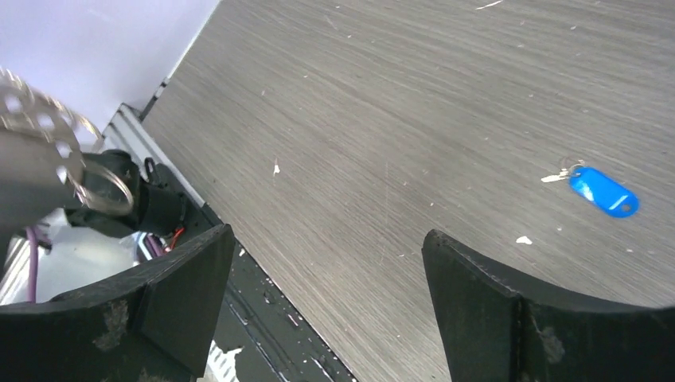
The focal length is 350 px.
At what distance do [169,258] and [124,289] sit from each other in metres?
0.026

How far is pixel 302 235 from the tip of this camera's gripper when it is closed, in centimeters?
24.0

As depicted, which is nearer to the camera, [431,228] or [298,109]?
[431,228]

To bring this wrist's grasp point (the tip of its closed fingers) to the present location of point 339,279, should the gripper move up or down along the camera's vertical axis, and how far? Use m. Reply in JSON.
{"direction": "down", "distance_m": 0.068}

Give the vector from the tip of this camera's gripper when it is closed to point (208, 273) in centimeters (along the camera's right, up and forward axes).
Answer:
(-4.2, -1.0, -2.7)

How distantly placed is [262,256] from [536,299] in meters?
0.360

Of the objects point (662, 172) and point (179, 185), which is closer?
point (662, 172)

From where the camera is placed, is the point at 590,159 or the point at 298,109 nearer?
the point at 590,159

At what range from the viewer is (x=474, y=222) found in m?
0.305

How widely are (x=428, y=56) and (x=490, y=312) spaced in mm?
340

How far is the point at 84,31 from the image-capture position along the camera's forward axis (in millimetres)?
552

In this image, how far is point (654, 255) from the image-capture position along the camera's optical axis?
24.3 centimetres

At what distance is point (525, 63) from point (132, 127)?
61.4 cm

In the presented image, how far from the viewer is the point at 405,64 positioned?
14.93 inches

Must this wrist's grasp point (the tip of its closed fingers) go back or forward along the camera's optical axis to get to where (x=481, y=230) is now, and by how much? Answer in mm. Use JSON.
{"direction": "forward", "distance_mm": 151}

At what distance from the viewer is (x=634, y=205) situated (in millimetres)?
254

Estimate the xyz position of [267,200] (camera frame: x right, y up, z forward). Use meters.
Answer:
(-0.080, -0.006, 0.424)

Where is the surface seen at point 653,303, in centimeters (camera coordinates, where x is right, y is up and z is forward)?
(22.2, -7.5, 23.7)

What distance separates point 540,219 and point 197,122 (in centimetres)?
47.3

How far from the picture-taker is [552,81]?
303 millimetres

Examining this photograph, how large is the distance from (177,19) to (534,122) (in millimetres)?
626

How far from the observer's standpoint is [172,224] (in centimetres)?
45.6

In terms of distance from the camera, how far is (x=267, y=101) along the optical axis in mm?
467

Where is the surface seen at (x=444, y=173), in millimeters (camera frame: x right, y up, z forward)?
(106, 20, 328)

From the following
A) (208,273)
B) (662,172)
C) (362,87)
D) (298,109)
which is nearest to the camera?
(208,273)

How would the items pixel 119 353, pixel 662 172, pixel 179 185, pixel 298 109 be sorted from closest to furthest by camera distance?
pixel 119 353 < pixel 662 172 < pixel 298 109 < pixel 179 185

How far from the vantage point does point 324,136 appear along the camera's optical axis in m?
0.407
